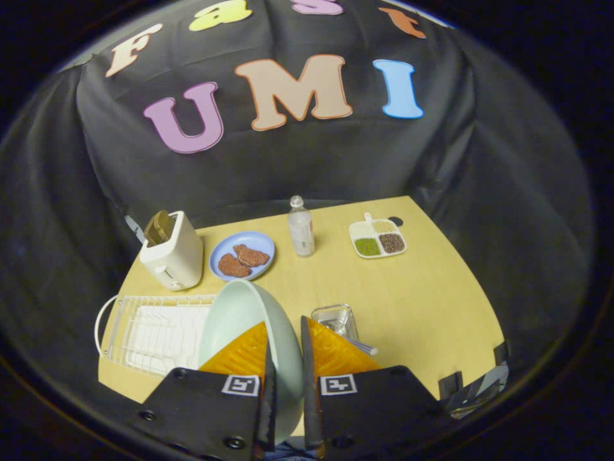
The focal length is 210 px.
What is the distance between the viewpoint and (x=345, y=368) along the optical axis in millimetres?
77

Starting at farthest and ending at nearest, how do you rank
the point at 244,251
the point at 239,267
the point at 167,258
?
the point at 244,251 > the point at 239,267 > the point at 167,258

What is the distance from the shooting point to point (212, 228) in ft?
2.440

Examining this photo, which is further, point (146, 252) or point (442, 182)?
point (442, 182)

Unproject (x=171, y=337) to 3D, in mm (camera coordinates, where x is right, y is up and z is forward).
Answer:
(-335, -302, 373)

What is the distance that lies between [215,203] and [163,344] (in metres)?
0.653

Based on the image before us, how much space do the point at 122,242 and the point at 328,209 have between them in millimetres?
928

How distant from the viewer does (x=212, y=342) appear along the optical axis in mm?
189

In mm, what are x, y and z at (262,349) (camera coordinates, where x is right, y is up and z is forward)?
(-23, -73, 94)

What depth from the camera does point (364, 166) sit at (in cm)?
74.2

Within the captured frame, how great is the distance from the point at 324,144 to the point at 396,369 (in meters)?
0.746

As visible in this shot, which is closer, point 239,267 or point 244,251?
point 239,267

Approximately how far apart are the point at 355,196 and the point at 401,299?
1.721ft

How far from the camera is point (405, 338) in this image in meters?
0.363

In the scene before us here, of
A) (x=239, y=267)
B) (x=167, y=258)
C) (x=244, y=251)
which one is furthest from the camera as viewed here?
(x=244, y=251)

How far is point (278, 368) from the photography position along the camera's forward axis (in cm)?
7.8

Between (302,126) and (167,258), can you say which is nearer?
(167,258)

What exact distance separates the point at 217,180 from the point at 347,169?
1.638 feet

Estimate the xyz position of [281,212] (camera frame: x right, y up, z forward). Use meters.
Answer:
(-0.110, 0.090, 0.892)

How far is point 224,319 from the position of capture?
0.203 m

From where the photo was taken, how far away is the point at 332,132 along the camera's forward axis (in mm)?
651

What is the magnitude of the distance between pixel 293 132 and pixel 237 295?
2.095 ft

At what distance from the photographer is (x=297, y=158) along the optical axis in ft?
2.355
